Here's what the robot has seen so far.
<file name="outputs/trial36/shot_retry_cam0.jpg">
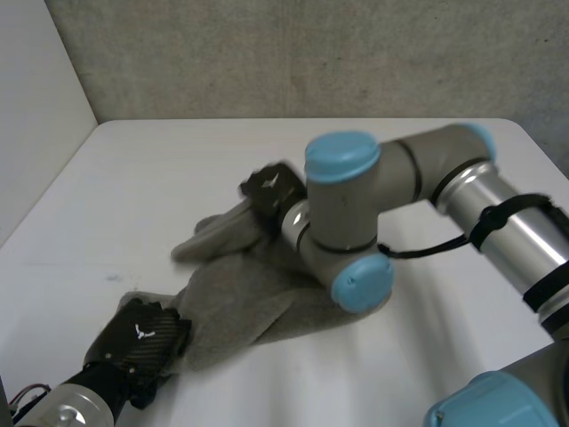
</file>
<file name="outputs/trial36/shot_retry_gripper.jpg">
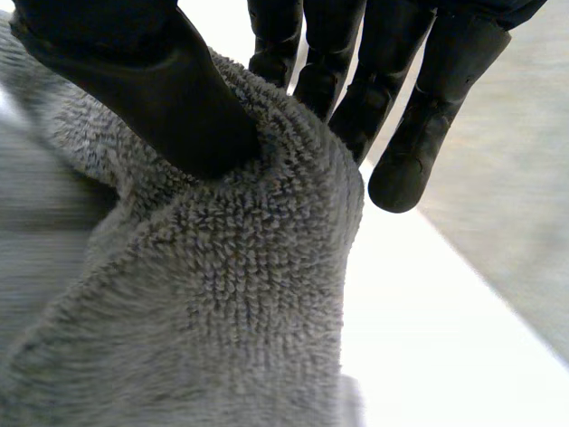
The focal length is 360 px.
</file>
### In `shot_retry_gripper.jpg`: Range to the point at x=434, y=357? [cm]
Depth: 36.0 cm.

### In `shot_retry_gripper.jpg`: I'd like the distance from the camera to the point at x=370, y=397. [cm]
Estimated at 29.3 cm.

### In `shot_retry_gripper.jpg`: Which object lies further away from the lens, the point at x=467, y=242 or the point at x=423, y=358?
The point at x=467, y=242.

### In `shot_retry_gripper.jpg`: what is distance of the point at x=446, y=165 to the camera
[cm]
The camera is 57.7 cm from the point at x=446, y=165.

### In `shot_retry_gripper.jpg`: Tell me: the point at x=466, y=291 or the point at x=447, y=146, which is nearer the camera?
That would be the point at x=466, y=291.

